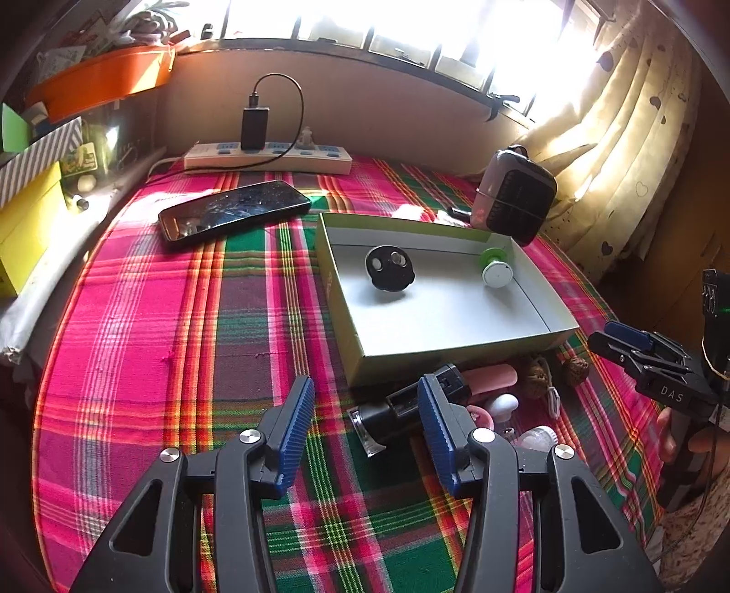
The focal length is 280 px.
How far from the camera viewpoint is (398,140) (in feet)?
1.676

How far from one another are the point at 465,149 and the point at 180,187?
1.894 ft

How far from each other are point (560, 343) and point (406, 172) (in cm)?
41.6

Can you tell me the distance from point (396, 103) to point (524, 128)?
33.6cm

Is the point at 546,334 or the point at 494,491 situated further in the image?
the point at 546,334

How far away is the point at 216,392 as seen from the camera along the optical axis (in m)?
0.145

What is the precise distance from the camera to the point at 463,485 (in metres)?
0.063

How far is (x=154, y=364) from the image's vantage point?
5.56 inches

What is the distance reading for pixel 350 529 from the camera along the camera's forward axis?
0.372 ft

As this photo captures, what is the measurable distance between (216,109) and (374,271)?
47.7cm

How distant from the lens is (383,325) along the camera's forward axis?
0.692 ft

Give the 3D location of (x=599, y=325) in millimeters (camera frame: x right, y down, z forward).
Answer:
(363, 24, 324)

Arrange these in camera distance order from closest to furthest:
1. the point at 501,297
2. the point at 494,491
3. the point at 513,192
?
the point at 494,491, the point at 501,297, the point at 513,192

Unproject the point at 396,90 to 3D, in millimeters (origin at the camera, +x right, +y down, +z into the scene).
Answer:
(62, -434, 428)

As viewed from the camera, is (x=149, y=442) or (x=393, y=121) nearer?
(x=149, y=442)

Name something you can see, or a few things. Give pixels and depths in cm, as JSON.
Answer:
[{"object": "shallow box", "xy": [438, 354], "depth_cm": 16.6}, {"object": "green-and-white spool", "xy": [496, 269], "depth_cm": 27.0}, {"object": "small white knob", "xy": [502, 404], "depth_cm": 16.3}, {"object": "black disc", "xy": [389, 268], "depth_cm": 23.1}, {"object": "phone", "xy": [233, 212], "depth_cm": 24.7}]

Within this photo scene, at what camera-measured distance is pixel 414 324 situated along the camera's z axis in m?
0.220

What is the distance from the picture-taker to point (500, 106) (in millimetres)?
461
